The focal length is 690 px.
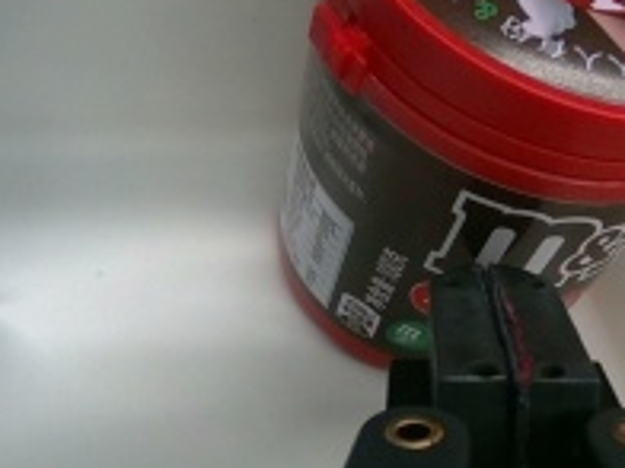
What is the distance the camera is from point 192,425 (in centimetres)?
12.4

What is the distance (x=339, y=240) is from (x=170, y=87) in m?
0.054

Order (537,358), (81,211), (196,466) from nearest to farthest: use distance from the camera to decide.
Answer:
(537,358) → (196,466) → (81,211)

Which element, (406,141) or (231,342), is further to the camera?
(231,342)

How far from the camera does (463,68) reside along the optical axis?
81 millimetres

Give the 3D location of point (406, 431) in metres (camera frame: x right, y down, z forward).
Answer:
(0.009, 0.019, 0.066)

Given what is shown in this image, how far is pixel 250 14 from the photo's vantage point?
0.138 metres

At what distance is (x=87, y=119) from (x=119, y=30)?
22 mm

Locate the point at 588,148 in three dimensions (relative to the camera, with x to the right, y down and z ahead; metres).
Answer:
(0.034, -0.011, 0.083)

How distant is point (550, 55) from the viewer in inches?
3.20

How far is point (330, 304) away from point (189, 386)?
0.096ft

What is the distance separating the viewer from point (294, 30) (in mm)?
142

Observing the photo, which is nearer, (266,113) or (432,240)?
(432,240)

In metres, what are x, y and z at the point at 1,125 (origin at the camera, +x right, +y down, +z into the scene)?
(-0.059, -0.020, 0.145)

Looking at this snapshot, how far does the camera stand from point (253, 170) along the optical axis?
157 millimetres

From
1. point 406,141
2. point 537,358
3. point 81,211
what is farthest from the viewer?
point 81,211

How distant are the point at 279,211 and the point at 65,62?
0.049 m

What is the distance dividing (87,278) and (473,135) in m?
0.083

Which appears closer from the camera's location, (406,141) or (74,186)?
(406,141)

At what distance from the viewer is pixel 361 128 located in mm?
98

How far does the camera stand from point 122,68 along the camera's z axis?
0.463 feet

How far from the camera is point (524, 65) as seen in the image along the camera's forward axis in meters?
0.080
